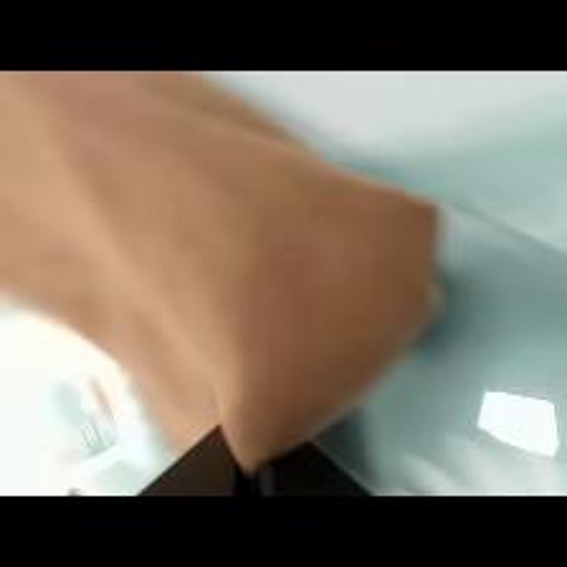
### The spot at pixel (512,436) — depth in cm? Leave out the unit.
15.2

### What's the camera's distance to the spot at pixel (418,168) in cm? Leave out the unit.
14.0

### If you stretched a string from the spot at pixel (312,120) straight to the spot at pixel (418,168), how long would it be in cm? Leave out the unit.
3.6

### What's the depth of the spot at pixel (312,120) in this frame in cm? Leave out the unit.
16.0

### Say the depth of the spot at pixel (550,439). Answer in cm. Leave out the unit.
14.3

